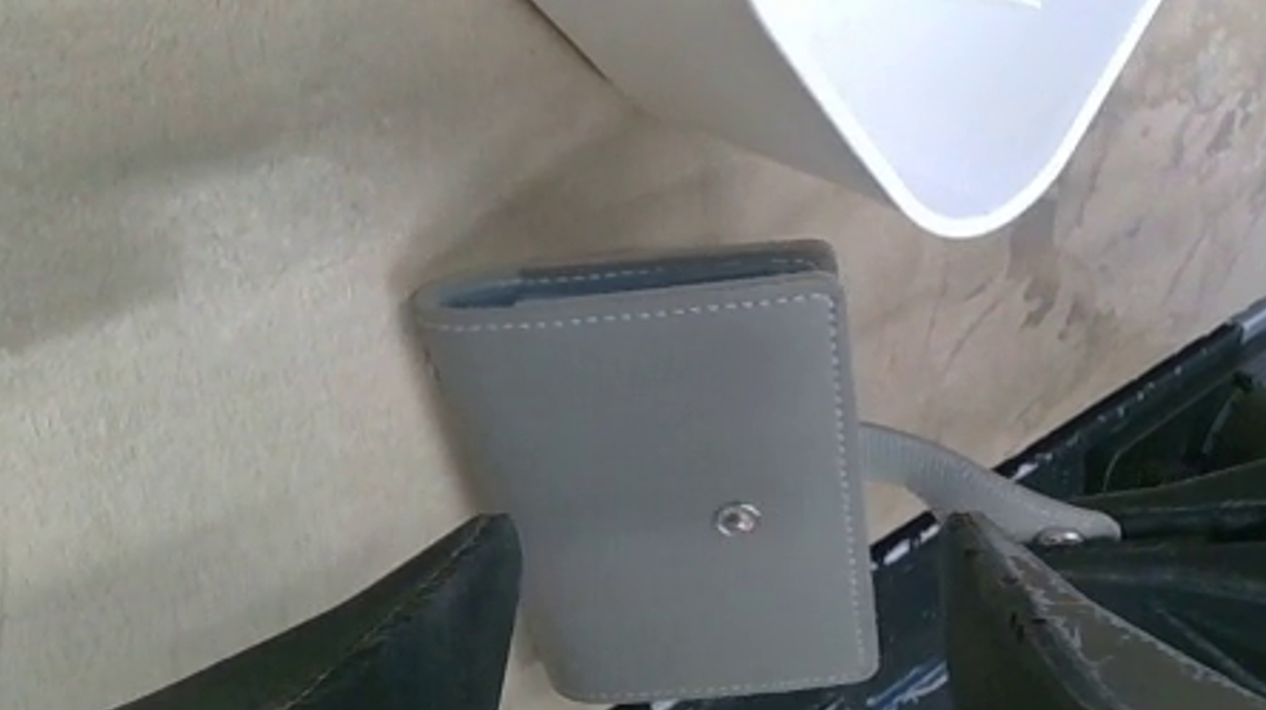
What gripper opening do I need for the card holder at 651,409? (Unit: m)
0.075 m
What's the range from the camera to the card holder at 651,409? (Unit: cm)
20.5 cm
